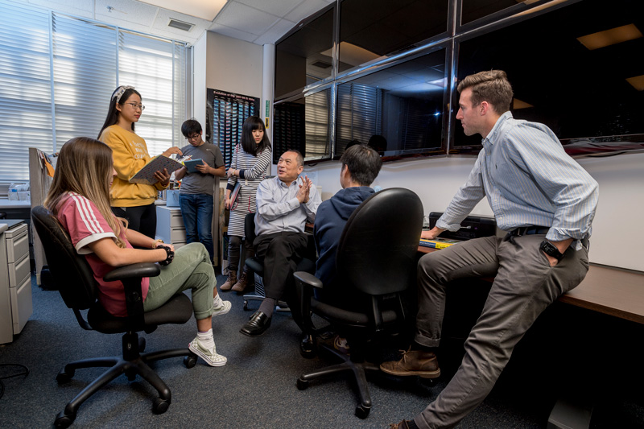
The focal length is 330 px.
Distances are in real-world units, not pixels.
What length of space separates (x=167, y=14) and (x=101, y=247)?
315 cm

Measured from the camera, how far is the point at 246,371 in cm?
168

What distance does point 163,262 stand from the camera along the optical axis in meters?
1.44

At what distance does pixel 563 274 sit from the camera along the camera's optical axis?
1081mm

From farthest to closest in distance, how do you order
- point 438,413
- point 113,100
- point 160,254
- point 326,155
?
point 326,155, point 113,100, point 160,254, point 438,413

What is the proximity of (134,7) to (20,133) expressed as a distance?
71.1 inches

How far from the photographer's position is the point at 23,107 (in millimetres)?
3486

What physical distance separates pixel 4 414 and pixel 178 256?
89 centimetres

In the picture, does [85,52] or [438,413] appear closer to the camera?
[438,413]

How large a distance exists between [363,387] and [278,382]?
0.43m

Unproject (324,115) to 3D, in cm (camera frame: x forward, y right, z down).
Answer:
(295, 3, -89)

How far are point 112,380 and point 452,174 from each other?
2112 millimetres

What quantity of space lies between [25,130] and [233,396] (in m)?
3.84

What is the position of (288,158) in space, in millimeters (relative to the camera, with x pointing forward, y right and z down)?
(2363, -241, -406)

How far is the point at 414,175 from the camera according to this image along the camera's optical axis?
2297 mm

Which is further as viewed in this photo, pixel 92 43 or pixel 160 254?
pixel 92 43

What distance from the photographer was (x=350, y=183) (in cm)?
159

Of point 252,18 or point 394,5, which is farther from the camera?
point 252,18

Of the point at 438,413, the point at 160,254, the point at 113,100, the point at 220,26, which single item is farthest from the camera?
the point at 220,26

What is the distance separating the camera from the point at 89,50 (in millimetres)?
3705

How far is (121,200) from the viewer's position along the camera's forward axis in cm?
205

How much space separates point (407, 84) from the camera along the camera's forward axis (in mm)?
2219

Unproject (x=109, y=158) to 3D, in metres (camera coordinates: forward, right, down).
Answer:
(1.36, -0.88, -0.23)
